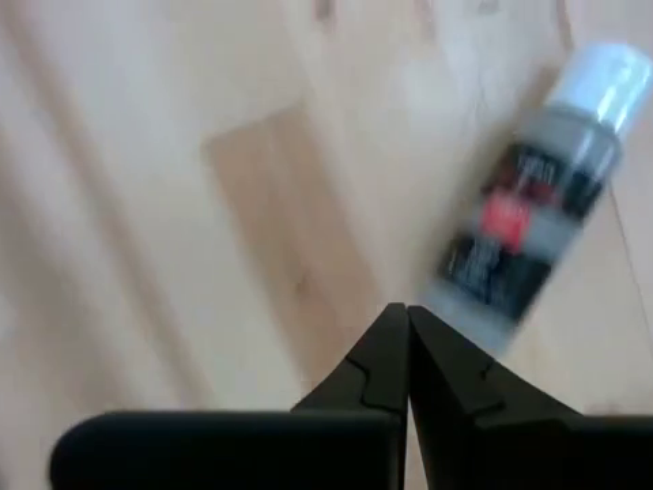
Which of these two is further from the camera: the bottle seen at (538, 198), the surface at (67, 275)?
surface at (67, 275)
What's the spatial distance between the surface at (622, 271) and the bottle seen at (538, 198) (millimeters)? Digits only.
62
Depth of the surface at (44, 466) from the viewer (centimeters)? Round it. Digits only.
18
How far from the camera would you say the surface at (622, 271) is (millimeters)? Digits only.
158
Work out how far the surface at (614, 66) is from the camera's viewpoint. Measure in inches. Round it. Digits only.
5
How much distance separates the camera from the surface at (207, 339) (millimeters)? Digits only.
166
